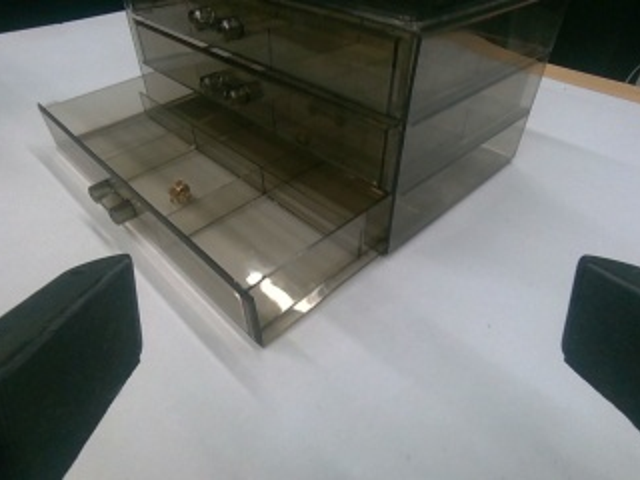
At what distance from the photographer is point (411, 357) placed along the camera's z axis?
174 millimetres

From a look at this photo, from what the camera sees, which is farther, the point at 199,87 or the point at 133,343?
the point at 199,87

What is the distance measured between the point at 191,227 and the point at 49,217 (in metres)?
0.085

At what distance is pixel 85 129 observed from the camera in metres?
0.297

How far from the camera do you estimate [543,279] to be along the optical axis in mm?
209

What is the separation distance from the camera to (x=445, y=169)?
21.6 centimetres

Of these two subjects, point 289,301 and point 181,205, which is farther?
point 181,205

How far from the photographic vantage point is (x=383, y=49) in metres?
0.159

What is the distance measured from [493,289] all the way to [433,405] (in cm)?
7.0

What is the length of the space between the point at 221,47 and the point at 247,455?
197 millimetres

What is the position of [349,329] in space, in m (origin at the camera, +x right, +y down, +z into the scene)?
(0.012, 0.038, 0.184)

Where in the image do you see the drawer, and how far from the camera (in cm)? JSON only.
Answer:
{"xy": [211, 211], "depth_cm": 23.7}

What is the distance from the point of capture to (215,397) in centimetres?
15.9

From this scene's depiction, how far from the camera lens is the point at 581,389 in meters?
0.165

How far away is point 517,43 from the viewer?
207 millimetres

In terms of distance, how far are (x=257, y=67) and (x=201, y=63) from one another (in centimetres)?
5.5

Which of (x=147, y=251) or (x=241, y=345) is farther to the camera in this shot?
(x=147, y=251)

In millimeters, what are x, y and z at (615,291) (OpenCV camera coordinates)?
(51, 9, 77)
